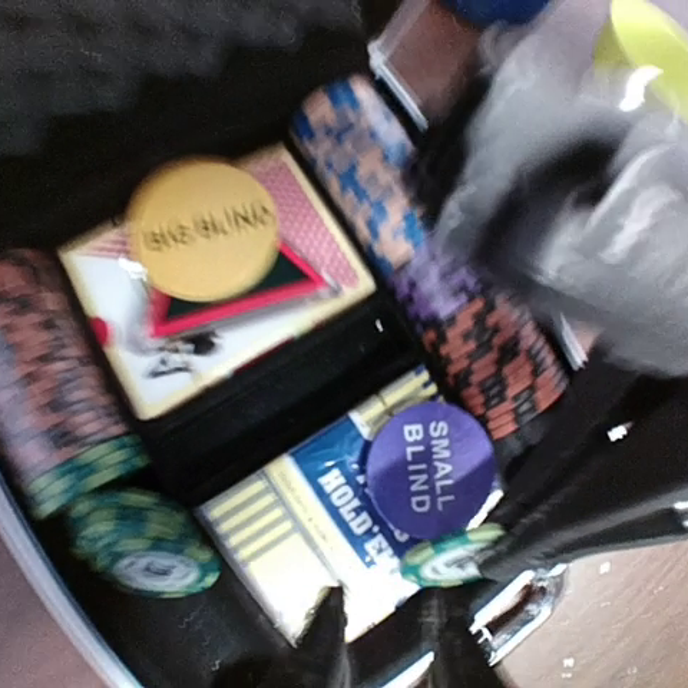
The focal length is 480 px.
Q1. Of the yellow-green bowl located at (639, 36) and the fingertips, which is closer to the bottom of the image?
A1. the fingertips

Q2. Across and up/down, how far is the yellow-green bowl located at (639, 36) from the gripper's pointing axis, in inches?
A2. right by 7.2, up by 7.5

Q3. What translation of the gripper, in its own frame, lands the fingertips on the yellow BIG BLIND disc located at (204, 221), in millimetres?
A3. left by 59, up by 68, forward by 82

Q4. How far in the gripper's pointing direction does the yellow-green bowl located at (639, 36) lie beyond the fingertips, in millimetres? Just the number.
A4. 277

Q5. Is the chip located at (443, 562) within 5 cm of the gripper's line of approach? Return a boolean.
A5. true

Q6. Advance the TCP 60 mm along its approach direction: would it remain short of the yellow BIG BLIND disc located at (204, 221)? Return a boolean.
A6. true

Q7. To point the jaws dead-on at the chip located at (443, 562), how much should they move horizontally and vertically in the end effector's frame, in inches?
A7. right by 0.6, down by 0.9

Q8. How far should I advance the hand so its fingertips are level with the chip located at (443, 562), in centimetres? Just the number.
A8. 3.4

